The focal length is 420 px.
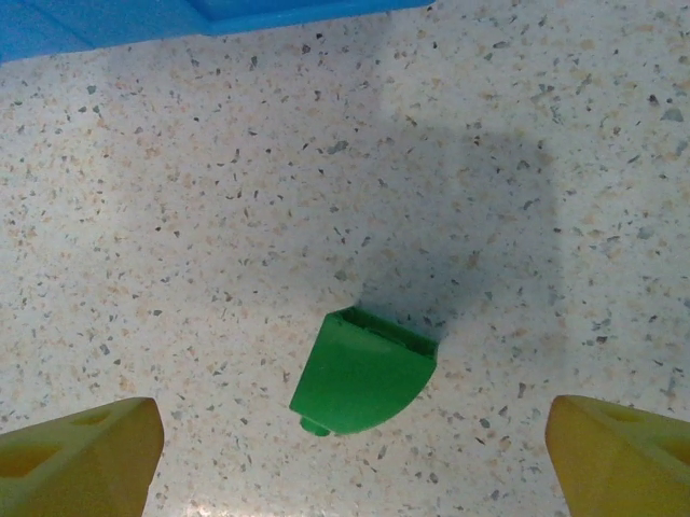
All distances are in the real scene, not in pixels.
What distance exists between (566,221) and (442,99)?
5.5 centimetres

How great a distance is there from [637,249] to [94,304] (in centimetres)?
19.3

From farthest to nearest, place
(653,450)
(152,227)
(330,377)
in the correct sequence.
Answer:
1. (152,227)
2. (330,377)
3. (653,450)

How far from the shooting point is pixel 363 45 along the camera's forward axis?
0.476 feet

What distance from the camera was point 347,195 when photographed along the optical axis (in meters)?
0.14

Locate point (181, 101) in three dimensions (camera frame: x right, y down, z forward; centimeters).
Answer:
(-6.3, -6.2, 16.1)

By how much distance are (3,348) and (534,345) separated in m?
0.21

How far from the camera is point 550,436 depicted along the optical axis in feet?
0.30

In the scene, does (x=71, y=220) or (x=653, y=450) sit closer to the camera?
(x=653, y=450)

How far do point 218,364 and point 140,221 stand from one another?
6.4cm

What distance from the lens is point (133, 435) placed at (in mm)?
83

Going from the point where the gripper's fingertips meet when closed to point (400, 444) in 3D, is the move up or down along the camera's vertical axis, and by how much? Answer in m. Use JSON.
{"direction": "down", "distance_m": 0.025}

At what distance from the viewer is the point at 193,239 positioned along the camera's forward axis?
15.8 cm

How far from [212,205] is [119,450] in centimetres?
9.7

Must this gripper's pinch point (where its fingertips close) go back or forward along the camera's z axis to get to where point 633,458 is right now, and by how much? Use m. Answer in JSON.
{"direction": "back", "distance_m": 0.026}

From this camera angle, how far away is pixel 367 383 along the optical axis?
109 millimetres

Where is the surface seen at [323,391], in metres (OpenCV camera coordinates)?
(-0.006, 0.034, 0.112)

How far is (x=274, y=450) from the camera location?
0.485ft

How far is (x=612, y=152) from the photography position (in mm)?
126

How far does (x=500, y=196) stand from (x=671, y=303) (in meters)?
0.06

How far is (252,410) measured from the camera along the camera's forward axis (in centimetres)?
15.0

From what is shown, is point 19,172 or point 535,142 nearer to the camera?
point 535,142

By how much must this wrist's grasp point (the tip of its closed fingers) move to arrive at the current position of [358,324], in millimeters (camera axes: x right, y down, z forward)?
(2, -15, 41)

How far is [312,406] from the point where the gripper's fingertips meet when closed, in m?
0.02

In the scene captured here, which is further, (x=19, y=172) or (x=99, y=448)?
(x=19, y=172)

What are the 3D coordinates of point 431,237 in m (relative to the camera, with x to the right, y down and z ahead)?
(0.028, -0.008, 0.138)

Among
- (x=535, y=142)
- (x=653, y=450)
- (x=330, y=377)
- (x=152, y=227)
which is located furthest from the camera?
(x=152, y=227)
